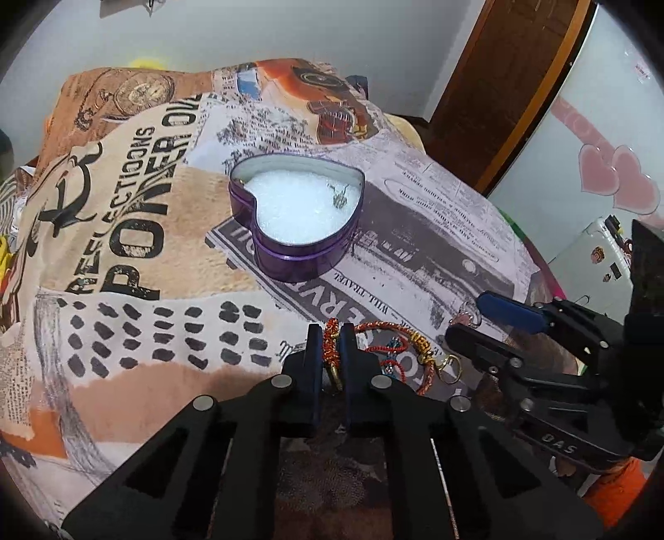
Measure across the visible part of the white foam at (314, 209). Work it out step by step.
Real span ≈ 6.4 cm
Endpoints: (257, 203), (351, 213)
Apparent span = √((351 − 257)² + (213 − 203)²) = 95 px
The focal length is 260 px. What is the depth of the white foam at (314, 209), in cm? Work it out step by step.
Depth = focal length × real span / apparent span = 260 × 6.4 / 95 = 17.5 cm
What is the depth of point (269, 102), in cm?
39.6
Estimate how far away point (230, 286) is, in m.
0.15
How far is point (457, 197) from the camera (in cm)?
25.7
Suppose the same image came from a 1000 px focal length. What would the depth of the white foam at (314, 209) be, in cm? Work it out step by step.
Depth = focal length × real span / apparent span = 1000 × 6.4 / 95 = 67.4 cm
